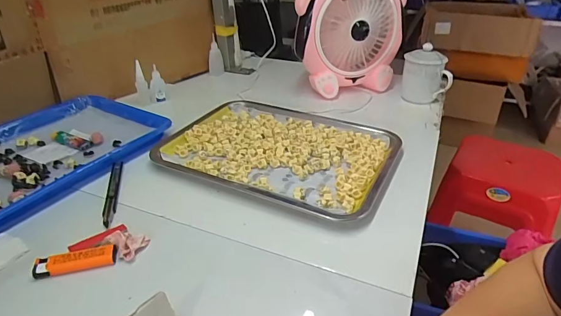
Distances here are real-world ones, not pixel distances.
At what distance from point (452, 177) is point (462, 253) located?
42.5cm

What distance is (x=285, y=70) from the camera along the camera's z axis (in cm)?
104.5

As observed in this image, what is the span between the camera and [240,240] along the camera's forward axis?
455 millimetres

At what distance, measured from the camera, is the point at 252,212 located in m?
0.494

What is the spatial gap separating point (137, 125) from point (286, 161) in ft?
0.993

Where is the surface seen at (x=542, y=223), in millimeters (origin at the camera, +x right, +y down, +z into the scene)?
(739, 185, 1050)

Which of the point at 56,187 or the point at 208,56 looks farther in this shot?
the point at 208,56

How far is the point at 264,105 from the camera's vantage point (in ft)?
2.428

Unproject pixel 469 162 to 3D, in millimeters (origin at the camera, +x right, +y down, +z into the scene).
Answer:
(583, 15, 1152)

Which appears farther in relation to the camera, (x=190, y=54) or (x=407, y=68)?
(x=190, y=54)

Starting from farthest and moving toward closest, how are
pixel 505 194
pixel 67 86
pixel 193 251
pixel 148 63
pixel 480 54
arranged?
pixel 480 54 → pixel 505 194 → pixel 148 63 → pixel 67 86 → pixel 193 251

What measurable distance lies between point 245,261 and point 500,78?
2114 mm

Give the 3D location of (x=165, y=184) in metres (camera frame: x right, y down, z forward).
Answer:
(-0.167, 0.039, 0.544)

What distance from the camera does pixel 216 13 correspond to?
0.929 m

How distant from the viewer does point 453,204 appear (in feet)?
3.621

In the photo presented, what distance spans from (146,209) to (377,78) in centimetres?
58.9

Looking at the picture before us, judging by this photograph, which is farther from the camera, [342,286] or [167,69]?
[167,69]

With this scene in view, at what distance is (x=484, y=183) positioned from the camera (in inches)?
43.72

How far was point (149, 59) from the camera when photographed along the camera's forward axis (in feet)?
2.902

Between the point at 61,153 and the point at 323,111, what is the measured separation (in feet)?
1.574

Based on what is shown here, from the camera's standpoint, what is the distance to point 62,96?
75.9cm

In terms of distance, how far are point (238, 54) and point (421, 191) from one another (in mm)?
603

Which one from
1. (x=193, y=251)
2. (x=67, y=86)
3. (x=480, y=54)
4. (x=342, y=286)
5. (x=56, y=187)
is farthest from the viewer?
(x=480, y=54)
